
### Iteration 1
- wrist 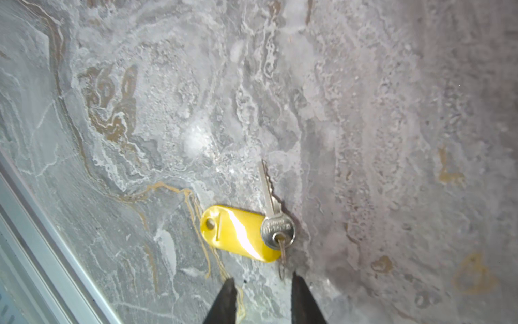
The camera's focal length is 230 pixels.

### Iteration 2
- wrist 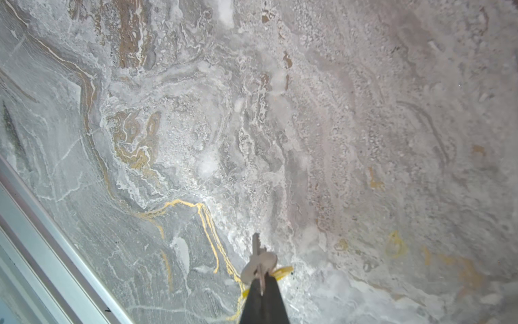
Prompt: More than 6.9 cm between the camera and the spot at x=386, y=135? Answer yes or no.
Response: yes

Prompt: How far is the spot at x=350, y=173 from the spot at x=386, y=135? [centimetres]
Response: 3.3

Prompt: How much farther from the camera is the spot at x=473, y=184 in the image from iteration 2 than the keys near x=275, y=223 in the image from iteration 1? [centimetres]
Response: 2.5

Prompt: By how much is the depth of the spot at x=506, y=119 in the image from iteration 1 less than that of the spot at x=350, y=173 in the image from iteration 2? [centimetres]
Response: 7.1

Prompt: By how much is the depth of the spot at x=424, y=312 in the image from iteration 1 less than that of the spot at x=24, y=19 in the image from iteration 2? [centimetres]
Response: 11.1

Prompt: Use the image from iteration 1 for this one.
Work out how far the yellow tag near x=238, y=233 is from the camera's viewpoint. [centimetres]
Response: 12.3

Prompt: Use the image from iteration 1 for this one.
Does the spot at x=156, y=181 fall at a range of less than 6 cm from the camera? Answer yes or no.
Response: no

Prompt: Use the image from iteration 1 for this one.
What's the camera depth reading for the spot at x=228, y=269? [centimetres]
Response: 13.2

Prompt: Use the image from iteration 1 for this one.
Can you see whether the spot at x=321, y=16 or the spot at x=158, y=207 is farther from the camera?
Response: spot at x=158, y=207

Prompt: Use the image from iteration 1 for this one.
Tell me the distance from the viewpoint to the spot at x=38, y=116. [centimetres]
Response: 17.2

